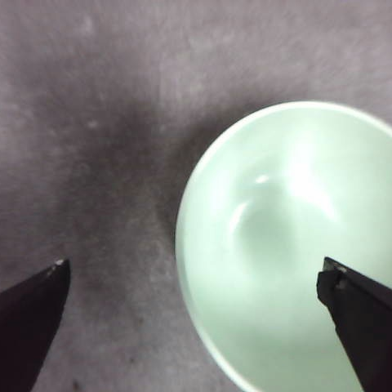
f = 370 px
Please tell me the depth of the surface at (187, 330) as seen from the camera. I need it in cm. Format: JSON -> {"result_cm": 19.8}
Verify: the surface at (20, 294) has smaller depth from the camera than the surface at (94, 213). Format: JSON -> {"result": true}
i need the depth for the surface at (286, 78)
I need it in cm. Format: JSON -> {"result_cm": 24.2}
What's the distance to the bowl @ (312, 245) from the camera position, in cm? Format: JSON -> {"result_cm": 21.6}
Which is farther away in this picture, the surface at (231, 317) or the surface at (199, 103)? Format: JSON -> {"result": "surface at (199, 103)"}
